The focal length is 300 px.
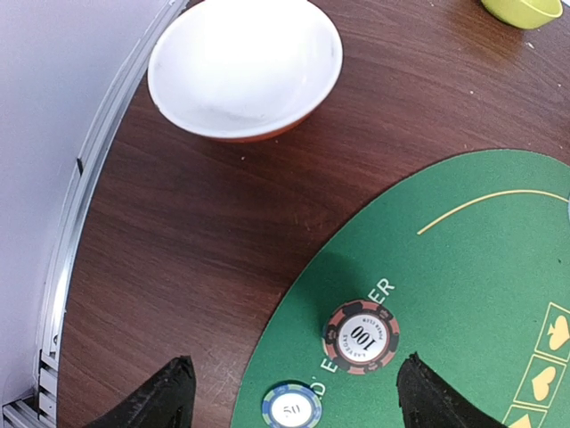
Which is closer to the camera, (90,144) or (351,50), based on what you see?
(351,50)

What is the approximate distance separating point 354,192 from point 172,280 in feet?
0.448

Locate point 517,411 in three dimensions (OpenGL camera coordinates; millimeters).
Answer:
(186, -157, -167)

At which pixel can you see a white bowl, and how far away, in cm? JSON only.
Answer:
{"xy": [245, 67], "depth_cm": 19.9}

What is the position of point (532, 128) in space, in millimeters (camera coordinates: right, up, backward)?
(219, 86, -205)

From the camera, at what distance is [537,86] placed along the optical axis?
0.213 metres

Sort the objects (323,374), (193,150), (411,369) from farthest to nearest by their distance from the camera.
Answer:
1. (193,150)
2. (323,374)
3. (411,369)

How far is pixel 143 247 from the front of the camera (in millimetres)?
193

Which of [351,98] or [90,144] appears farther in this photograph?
[90,144]

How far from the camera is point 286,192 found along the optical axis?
198 millimetres

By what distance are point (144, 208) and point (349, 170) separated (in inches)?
5.79

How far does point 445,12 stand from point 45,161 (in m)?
0.401

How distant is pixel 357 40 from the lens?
8.54 inches

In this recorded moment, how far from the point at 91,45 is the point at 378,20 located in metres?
0.261

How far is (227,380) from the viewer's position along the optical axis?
179 millimetres

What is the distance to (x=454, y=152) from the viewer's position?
201mm

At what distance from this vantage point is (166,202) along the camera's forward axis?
19.8 centimetres

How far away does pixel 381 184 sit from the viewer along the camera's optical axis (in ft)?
0.649
